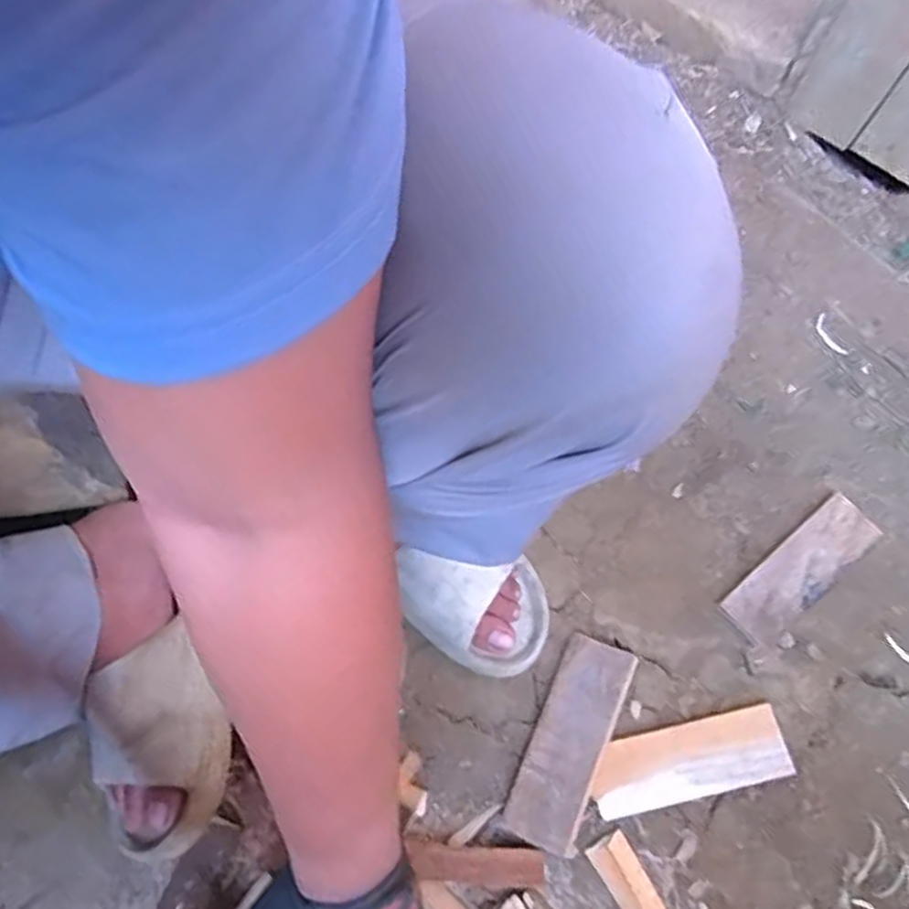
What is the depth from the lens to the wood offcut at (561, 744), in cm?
61.5
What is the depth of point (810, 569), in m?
0.67
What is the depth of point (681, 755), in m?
0.62
